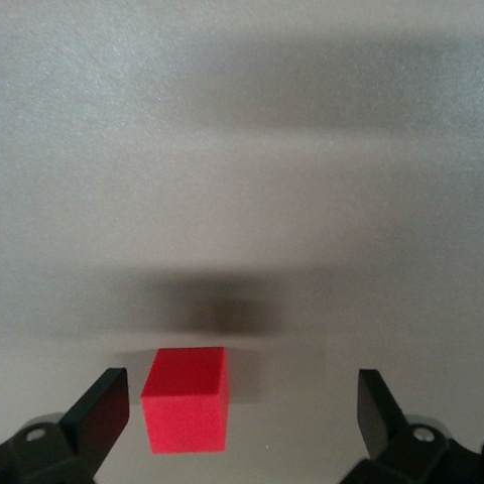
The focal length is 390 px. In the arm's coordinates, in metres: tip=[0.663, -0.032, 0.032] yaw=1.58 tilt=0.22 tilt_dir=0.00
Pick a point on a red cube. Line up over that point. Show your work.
Red cube: at (185, 398)
Going straight down, the gripper lands at: (248, 345)
Offset right in the image ≈ -0.026 m
Offset up in the image ≈ -0.007 m
Image right, in the arm's axes = (cos(yaw), sin(yaw)) = (cos(1.58), sin(1.58)) = (-0.009, 1.000)
Image up, in the arm's axes = (-sin(yaw), cos(yaw)) = (-1.000, -0.009)
Move = offset right × image right + offset up × image up = -0.026 × (-0.009, 1.000) + (-0.007) × (-1.000, -0.009) = (0.007, -0.026) m
Target = tip + move = (0.663, -0.032) + (0.007, -0.026) = (0.670, -0.058) m
Distance to move = √(0.007² + (-0.026)²) = 0.027 m
Lined up to begin with (within 0.02 m)? 0.027 ≥ 0.02, so no
